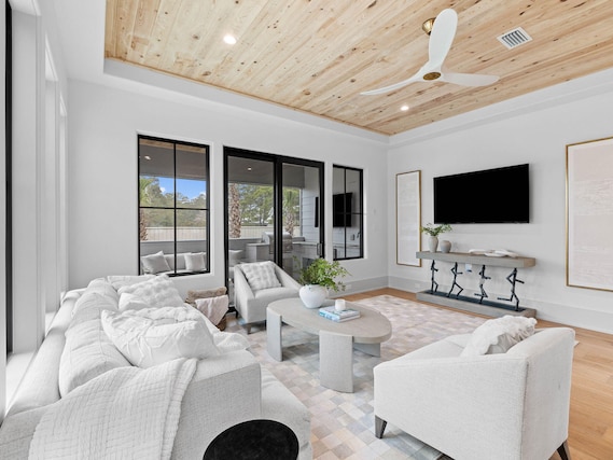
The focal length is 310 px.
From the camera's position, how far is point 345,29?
268 cm

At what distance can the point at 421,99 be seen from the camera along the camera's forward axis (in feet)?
13.5

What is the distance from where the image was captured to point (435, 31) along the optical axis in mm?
2170

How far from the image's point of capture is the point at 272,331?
9.66 ft

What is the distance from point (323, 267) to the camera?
3.07m

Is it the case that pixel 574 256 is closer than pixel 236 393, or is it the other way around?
pixel 236 393

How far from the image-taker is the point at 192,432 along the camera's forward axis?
1158 mm

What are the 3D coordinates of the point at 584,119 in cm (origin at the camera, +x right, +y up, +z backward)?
(334, 133, -362)

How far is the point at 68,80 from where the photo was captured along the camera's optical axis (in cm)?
327

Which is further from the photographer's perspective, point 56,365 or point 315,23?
point 315,23

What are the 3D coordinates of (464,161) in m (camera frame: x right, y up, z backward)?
(2.52, 1.10, -4.88)

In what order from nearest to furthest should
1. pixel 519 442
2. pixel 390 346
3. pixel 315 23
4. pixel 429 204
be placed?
1. pixel 519 442
2. pixel 315 23
3. pixel 390 346
4. pixel 429 204

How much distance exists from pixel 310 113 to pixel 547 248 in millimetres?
3749

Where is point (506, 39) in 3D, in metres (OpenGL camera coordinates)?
(1.79, 1.70, -2.71)

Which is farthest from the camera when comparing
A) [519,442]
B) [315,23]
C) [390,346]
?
[390,346]

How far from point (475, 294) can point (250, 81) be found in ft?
14.2

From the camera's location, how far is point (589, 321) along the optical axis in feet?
11.7

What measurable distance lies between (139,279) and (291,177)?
2676mm

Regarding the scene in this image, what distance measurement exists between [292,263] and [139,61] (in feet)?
10.4

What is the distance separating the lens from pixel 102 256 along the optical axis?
135 inches

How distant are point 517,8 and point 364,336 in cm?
276

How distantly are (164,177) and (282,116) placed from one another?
178 centimetres

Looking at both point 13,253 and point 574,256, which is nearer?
point 13,253
